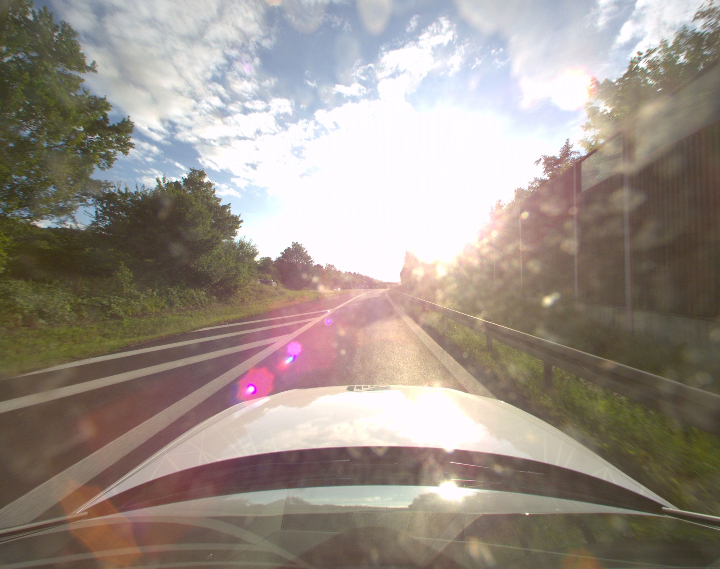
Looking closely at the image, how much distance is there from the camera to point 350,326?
9.72 meters

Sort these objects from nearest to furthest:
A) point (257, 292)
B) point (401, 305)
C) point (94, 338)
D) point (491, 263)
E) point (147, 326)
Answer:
point (94, 338)
point (147, 326)
point (491, 263)
point (401, 305)
point (257, 292)

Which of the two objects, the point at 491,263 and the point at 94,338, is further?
the point at 491,263

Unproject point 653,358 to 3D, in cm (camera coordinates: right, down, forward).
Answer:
(480, 124, 448)

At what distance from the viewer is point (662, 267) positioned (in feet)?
17.0

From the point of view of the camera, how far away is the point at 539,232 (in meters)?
10.3

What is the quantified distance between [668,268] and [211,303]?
18.7 metres

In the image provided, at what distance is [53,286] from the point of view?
28.6ft

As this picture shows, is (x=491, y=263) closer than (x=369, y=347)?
No

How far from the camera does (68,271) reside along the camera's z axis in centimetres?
1053

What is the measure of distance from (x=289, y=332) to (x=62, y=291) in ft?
25.3

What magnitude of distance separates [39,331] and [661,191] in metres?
15.3

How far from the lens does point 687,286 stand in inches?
187

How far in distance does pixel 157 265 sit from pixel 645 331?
2044 centimetres

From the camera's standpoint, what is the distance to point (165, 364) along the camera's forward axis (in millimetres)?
5137

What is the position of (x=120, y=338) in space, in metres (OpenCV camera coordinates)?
(-7.02, 1.58, 7.75)

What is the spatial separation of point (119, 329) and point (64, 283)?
108 inches

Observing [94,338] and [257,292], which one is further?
[257,292]

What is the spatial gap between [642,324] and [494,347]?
10.3ft

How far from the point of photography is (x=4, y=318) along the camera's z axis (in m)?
7.05

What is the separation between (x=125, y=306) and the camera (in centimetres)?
1064

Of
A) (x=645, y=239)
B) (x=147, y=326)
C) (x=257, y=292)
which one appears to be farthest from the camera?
(x=257, y=292)

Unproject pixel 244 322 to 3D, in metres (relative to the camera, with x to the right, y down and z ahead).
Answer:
(-4.92, 1.60, 11.00)
